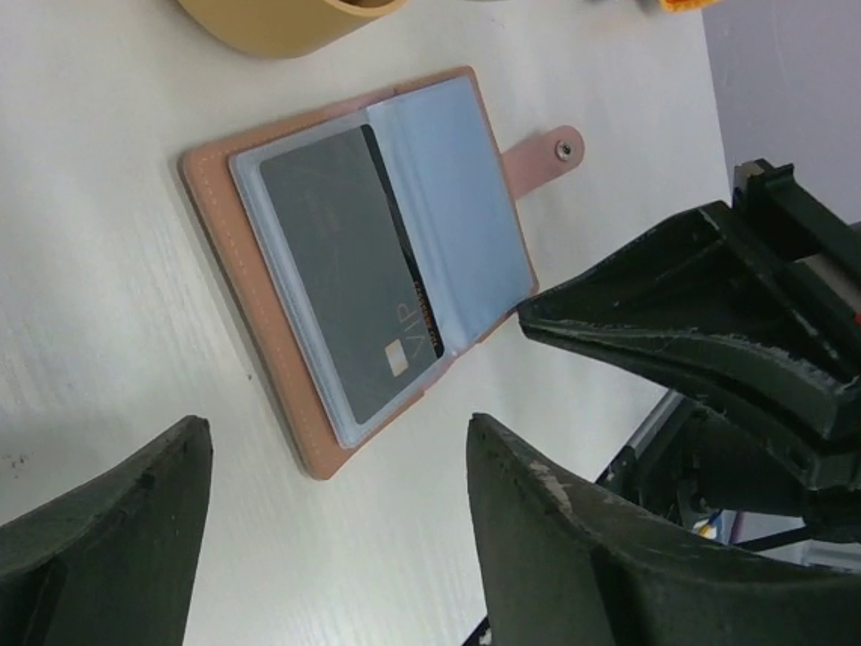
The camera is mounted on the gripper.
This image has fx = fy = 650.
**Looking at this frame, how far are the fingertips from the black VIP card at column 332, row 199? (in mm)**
roughly 85 millimetres

